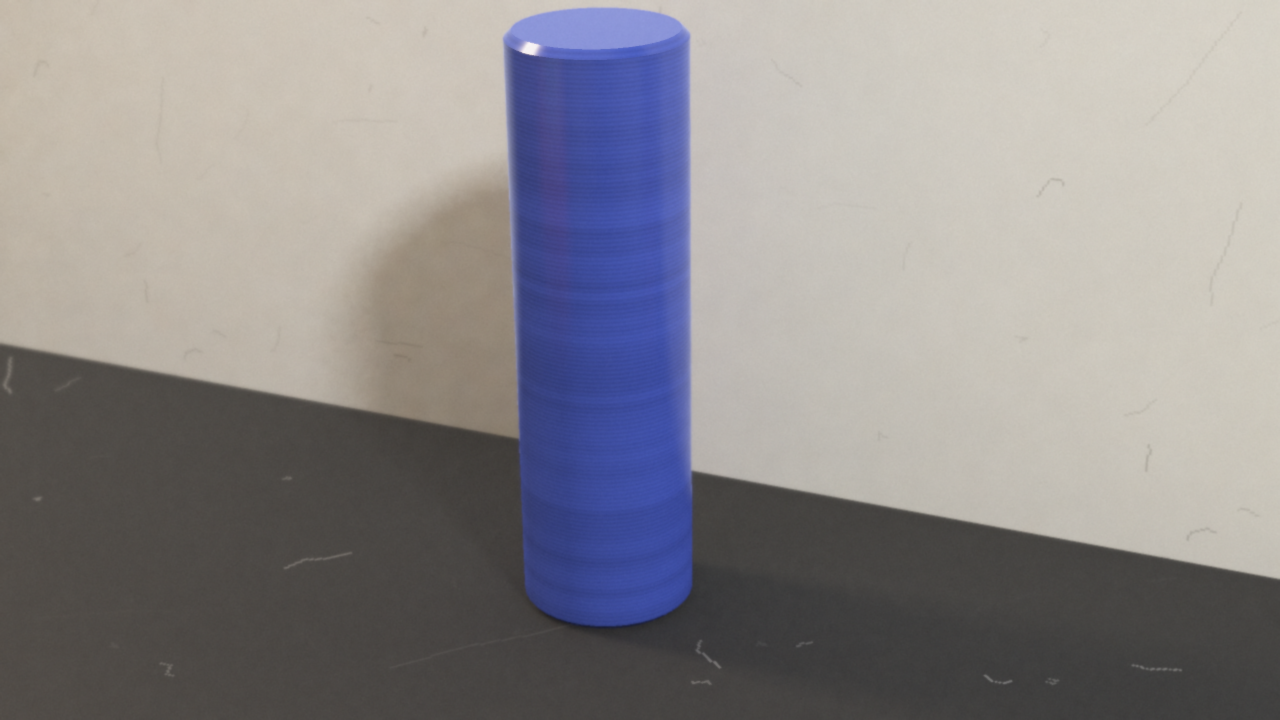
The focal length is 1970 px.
In this image, the depth of the cylinder at pixel 602,309 is roughly 27.2 cm.
The range from the camera to point 592,311 is 27.2 cm.
The distance from point 459,371 to point 795,635 is 9.2 cm.
The cylinder at pixel 602,309 lies at a distance from point 299,232 of about 10.3 cm.
The distance between the lens and point 795,635 is 29.1 cm.
Of point 492,219 and point 1271,300, the camera is farther from point 492,219.
Seen from the camera, point 459,371 lies at a depth of 35.3 cm.
The camera is separated from point 168,233 by 36.9 cm.
